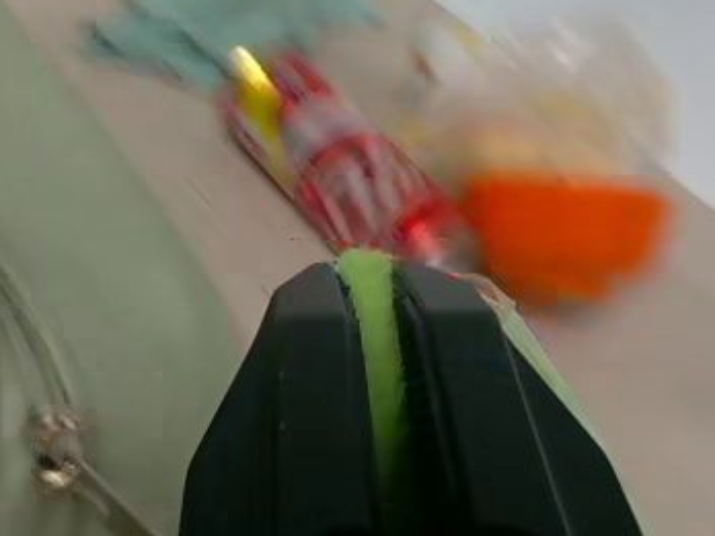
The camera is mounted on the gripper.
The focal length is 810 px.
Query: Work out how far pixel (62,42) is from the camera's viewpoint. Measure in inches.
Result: It's roughly 17.1 in from the lens.
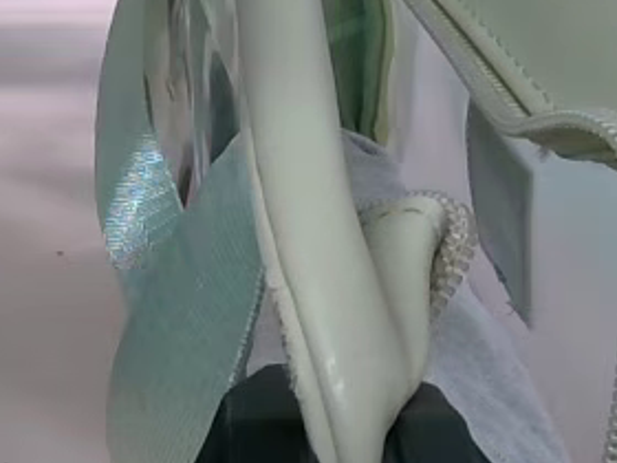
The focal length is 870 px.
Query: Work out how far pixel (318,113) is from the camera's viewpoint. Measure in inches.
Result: It's roughly 3.7 in from the lens.
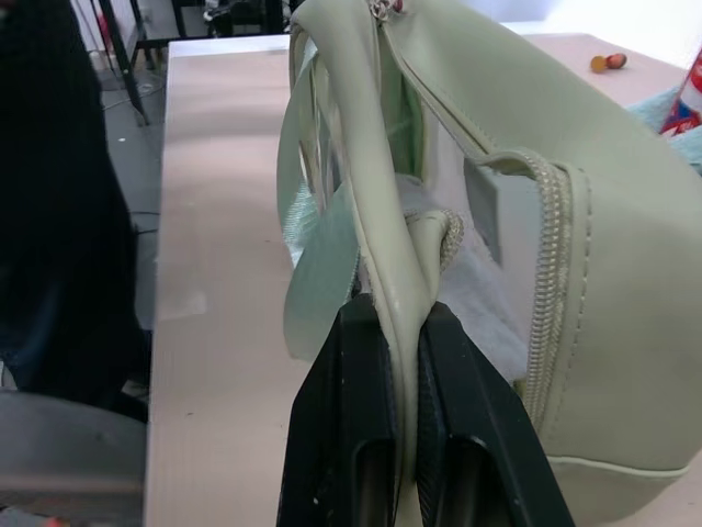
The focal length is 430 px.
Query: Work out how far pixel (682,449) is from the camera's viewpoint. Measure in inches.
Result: It's roughly 3.4 in from the lens.
